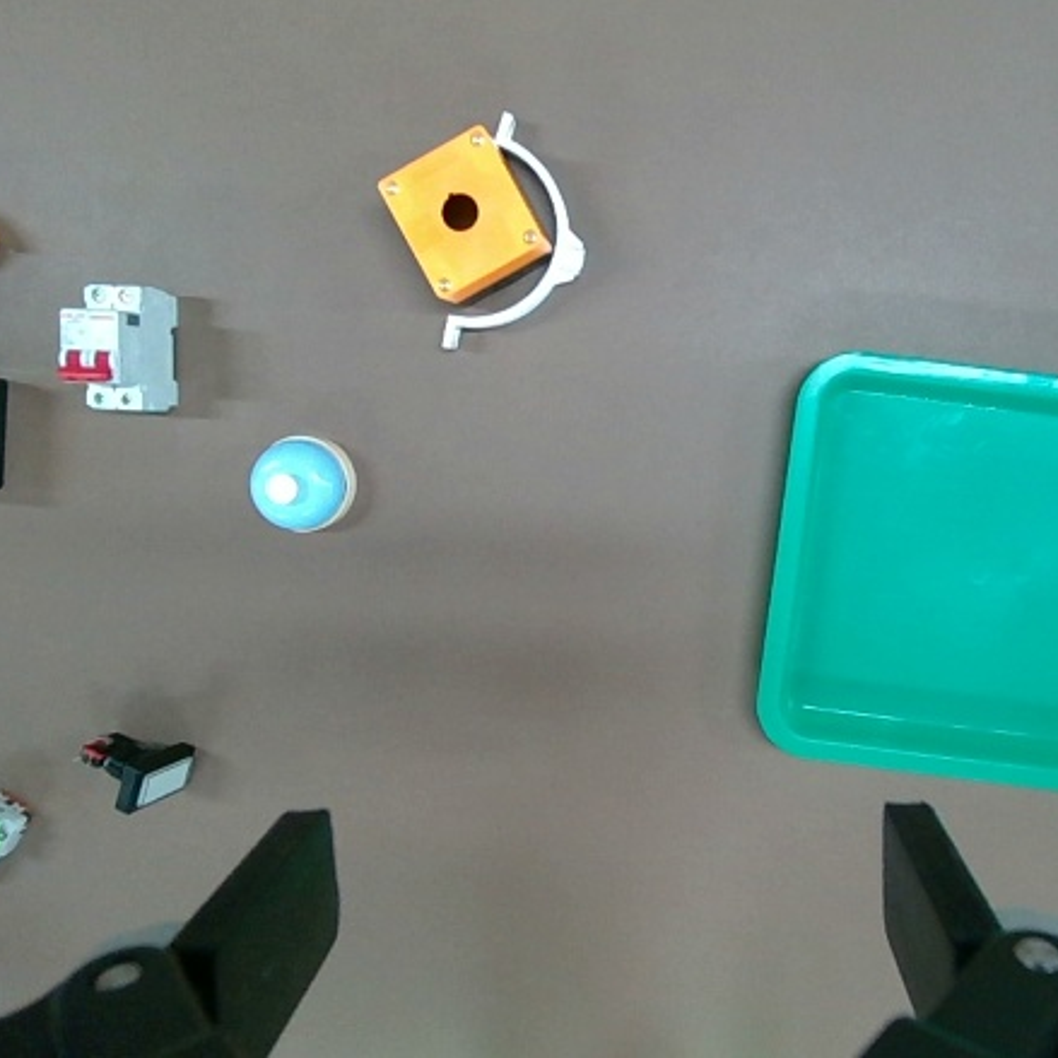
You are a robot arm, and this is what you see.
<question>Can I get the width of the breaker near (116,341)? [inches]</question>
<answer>2.6 inches</answer>
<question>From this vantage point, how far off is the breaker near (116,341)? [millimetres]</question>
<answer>557 millimetres</answer>
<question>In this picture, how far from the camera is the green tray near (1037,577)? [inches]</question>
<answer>24.1 inches</answer>
